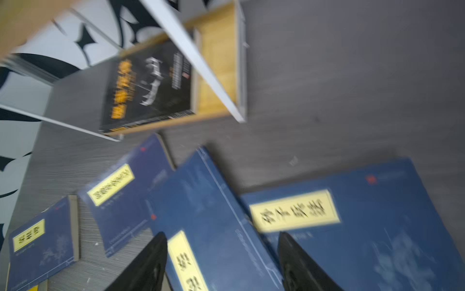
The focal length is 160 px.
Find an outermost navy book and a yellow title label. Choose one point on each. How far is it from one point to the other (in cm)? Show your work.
Outermost navy book: pixel (362, 218), depth ≈ 16.5 cm
Yellow title label: pixel (309, 209), depth ≈ 18.5 cm
Difference in the image plane ≈ 4.4 cm
Depth difference = 18.5 − 16.5 = 2.0 cm
Distance = √(difference in the image plane² + depth difference²) = √(4.4² + 2.0²) = 4.8 cm
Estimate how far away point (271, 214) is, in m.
0.20
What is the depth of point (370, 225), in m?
0.16
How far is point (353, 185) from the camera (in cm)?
17.3
